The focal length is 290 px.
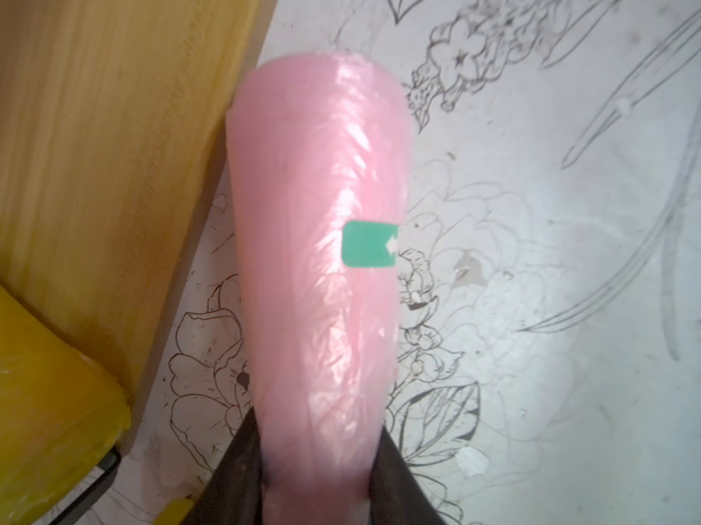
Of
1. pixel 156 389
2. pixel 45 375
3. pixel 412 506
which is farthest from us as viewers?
pixel 156 389

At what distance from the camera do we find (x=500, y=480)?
12.7 centimetres

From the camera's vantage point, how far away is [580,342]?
0.391 feet

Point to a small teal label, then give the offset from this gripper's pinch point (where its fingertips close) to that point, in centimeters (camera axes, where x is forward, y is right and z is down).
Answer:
[366,243], offset (-2.3, 1.6, -5.3)

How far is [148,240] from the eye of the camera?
11.6 cm

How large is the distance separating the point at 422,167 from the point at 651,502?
0.465ft

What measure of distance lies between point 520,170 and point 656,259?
5.2 cm

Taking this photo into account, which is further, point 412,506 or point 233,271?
point 233,271

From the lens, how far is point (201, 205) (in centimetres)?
11.6

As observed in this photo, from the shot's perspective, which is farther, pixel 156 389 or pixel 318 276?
pixel 156 389

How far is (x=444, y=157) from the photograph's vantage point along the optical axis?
11.5 centimetres

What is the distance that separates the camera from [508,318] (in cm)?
12.0

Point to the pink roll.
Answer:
[316, 296]

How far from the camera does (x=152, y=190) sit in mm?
114

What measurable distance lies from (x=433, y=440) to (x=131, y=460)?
0.490 ft

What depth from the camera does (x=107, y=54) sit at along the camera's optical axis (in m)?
0.109

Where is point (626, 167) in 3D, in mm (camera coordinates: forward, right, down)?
(112, 92, -30)

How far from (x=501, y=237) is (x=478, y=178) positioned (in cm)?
2.2

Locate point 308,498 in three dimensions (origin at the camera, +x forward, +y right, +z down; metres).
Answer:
(0.069, -0.010, 0.052)
